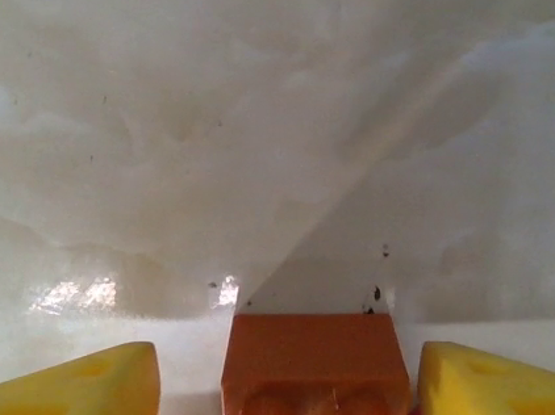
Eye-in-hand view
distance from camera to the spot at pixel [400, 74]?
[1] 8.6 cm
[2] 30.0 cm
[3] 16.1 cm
[1] 8.6 cm

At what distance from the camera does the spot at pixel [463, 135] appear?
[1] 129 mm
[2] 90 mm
[2] 90 mm

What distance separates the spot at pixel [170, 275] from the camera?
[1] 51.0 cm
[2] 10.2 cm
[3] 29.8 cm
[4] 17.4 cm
[2] 10.2 cm

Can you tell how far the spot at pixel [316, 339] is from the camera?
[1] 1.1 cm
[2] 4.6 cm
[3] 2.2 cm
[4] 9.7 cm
[4] 9.7 cm

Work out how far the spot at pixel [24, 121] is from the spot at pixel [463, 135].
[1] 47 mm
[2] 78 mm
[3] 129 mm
[2] 78 mm

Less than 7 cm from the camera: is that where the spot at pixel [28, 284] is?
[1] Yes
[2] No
[2] No

